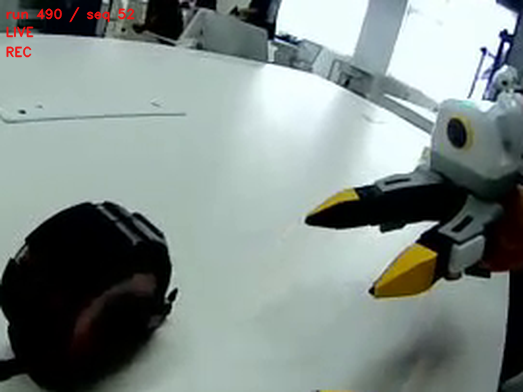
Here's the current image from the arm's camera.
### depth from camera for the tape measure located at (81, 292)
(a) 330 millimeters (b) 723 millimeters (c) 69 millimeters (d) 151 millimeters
d

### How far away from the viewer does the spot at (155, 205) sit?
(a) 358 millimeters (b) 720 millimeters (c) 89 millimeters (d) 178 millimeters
a

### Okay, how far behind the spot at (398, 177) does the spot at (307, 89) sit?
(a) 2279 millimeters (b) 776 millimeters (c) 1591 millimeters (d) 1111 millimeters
d

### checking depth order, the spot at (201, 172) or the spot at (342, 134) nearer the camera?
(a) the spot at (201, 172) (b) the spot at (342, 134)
a

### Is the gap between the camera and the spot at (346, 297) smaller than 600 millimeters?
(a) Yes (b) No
a

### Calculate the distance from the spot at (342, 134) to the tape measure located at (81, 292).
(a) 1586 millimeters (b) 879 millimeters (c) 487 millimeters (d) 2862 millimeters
b

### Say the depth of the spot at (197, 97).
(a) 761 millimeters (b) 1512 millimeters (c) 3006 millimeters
a

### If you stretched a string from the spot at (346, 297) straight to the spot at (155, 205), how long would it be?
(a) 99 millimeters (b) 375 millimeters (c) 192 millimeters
c

